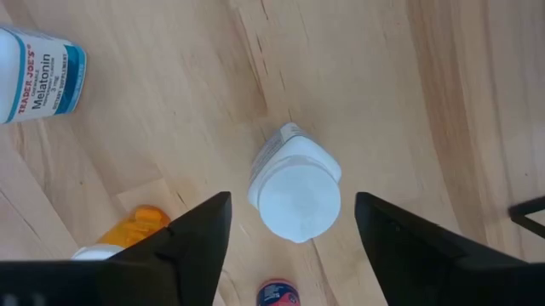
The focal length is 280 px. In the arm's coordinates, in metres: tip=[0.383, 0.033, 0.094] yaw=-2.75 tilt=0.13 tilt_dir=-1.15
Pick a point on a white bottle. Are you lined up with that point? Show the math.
White bottle: at (295, 184)
Spot straight below the gripper: (293, 187)
Offset right in the image ≈ 0.000 m
Offset up in the image ≈ 0.001 m
Image right, in the arm's axes = (cos(yaw), sin(yaw)) = (cos(-2.75), sin(-2.75)) = (-0.924, -0.382)
Image up, in the arm's axes = (-sin(yaw), cos(yaw)) = (0.382, -0.924)
Move = offset right * image right + offset up * image up = 0.000 * (-0.924, -0.382) + 0.001 * (0.382, -0.924) = (0.000, -0.001) m
Goal = tip + move = (0.383, 0.033) + (0.000, -0.001) = (0.383, 0.032) m
Length of the move = sqrt(0.000^2 + (-0.001)^2) = 0.001 m
Lined up (within 0.02 m)? 0.001 < 0.02, so yes
